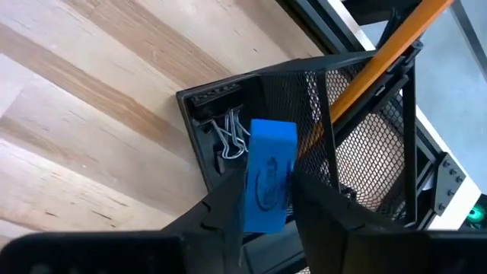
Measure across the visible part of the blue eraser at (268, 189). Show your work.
Physical size ≈ 5.1 cm
Opposite edges: (265, 232), (275, 120)
Size in pixels = √((275 − 265)² + (232 − 120)²) = 112 px
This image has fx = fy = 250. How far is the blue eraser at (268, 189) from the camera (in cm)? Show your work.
Distance from the camera = focal length × physical size / size in pixels = 250 × 5.1 / 112 = 11.4 cm
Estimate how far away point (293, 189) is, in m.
0.102
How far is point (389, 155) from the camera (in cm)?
26.8
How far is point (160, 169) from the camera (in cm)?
18.6
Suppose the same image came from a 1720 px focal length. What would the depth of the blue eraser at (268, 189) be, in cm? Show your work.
Distance from the camera = focal length × physical size / size in pixels = 1720 × 5.1 / 112 = 78.3 cm
